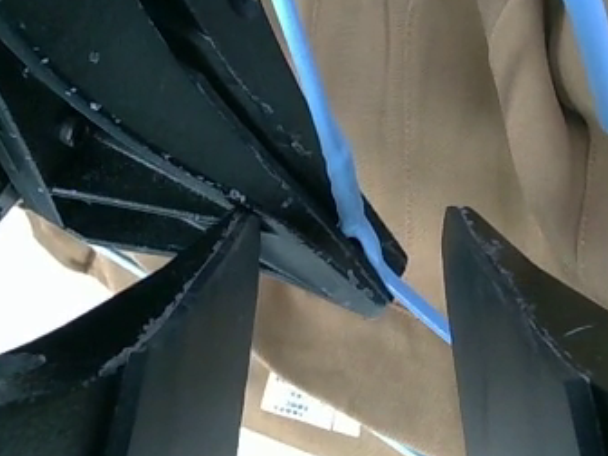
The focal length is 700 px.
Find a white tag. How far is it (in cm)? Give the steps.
Position in the image: (283, 400)
Endpoints: (265, 390), (357, 436)
Apparent size = sqrt((357 - 265)**2 + (436 - 390)**2) = 103 px
Actual size ~ 4.1 cm
Distance = focal length * actual size / apparent size = 700 * 4.1 / 103 = 27.9 cm
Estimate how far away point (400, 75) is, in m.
0.246
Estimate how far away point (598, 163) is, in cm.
22.1
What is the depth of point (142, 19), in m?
0.115
